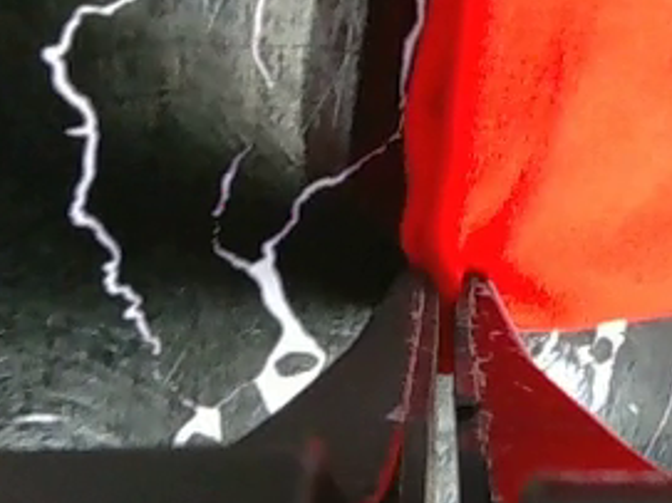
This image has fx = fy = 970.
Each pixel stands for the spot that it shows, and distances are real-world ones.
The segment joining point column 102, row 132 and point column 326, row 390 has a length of 4.3 cm.
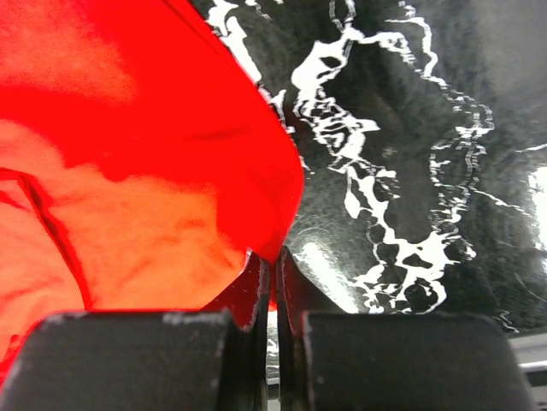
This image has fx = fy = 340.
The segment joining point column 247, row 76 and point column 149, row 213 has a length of 9.7 cm.
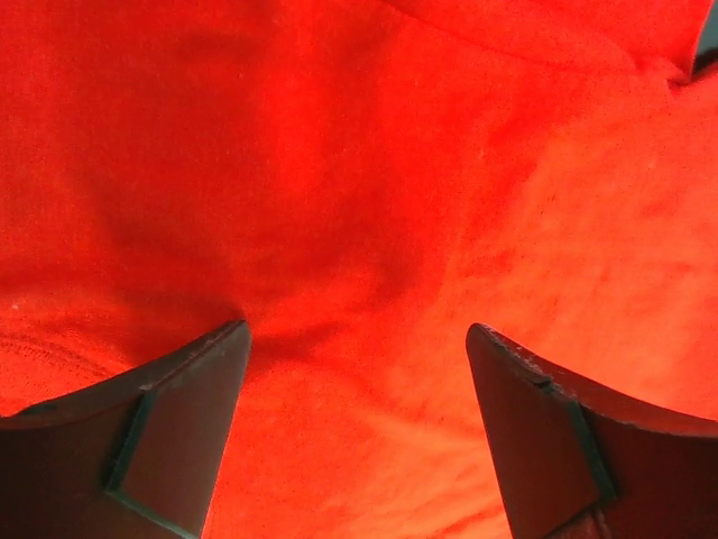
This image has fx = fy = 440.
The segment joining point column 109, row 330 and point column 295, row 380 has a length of 6.5 cm.
